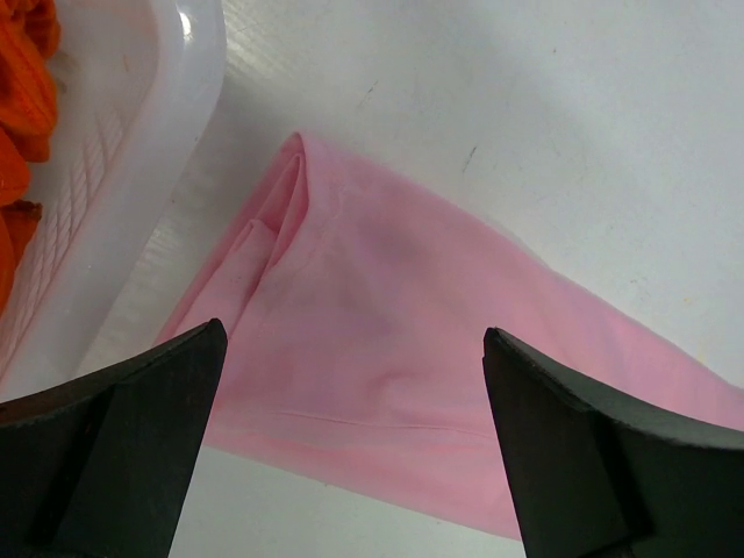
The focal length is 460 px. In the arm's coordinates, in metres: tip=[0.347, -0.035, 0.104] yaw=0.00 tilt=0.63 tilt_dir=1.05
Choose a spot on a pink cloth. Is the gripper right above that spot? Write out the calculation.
Pink cloth: pixel (355, 290)
Spot straight below the gripper: (297, 258)
Error right in the image ~ 0.031 m
Error up in the image ~ -0.021 m
Image right, in the arm's axes = (cos(yaw), sin(yaw)) = (cos(0.00), sin(0.00)) = (1.000, 0.000)
Image up, in the arm's axes = (-sin(yaw), cos(yaw)) = (0.000, 1.000)
Move = error right * image right + error up * image up = 0.031 * (1.000, 0.000) + (-0.021) * (0.000, 1.000) = (0.031, -0.021) m
New position = tip + move = (0.347, -0.035) + (0.031, -0.021) = (0.378, -0.056) m
Distance to move = sqrt(0.031**2 + (-0.021)**2) = 0.037 m
Lined up (within 0.02 m)? 0.037 >= 0.02, so no
